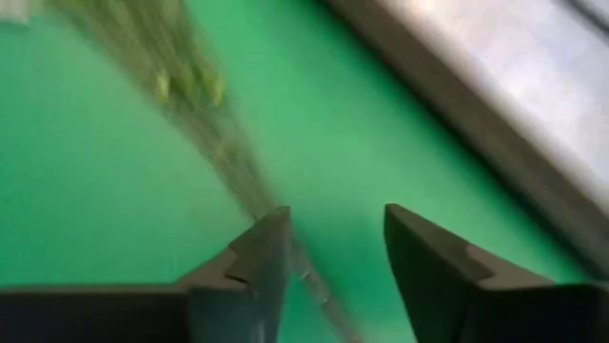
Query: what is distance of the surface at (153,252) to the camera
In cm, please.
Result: 12 cm
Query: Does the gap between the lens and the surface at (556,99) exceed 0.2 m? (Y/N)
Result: N
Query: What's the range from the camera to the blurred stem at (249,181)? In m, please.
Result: 0.13 m
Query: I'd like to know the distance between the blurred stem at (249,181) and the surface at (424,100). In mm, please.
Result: 87 mm
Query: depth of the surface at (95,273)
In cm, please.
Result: 12 cm
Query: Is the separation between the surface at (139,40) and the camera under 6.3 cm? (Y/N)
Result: N
